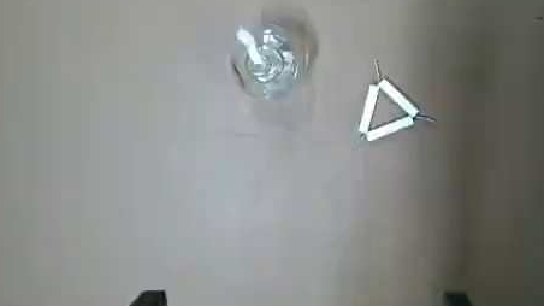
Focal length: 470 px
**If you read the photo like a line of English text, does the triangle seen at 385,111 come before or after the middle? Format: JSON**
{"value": "after"}

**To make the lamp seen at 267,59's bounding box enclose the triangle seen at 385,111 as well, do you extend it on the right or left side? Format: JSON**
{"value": "right"}

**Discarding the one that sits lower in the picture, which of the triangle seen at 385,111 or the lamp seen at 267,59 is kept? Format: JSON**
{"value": "the lamp"}

